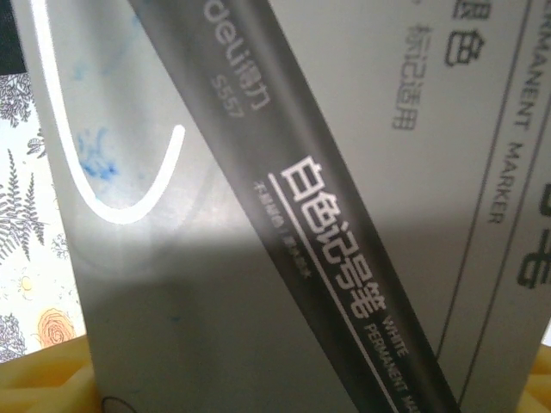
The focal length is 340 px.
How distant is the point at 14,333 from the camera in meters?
0.24

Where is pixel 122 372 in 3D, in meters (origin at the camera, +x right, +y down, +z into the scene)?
(-0.029, 0.031, 0.062)

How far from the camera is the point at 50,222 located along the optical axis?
22.0 centimetres

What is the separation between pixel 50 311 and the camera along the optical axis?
0.23 meters

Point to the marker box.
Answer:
(284,215)

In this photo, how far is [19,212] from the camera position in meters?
0.23

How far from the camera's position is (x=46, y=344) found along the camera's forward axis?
23.0 cm

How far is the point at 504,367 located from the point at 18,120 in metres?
0.28

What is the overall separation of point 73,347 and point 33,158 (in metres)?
0.20

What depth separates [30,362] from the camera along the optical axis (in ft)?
0.22

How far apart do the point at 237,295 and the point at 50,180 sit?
0.22 meters

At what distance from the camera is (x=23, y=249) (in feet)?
0.76

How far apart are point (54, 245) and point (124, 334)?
0.654 feet

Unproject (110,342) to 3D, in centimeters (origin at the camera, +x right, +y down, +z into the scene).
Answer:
(-3.1, 2.5, 6.1)

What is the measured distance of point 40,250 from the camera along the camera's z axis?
225 mm
